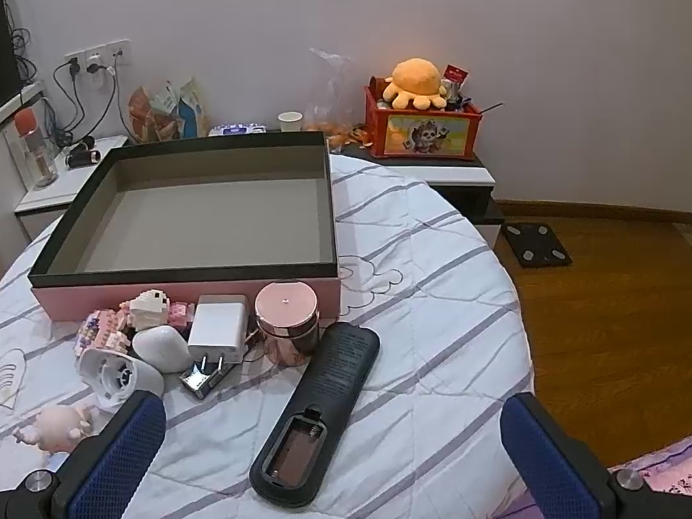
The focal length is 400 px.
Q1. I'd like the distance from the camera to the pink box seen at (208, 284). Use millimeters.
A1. 287 mm

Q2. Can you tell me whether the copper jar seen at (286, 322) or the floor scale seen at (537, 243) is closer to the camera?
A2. the copper jar

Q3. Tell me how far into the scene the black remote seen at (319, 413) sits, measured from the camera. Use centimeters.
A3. 24.8 cm

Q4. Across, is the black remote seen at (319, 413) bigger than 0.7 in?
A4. yes

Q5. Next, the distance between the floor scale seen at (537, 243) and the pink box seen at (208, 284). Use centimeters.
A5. 145.0 cm

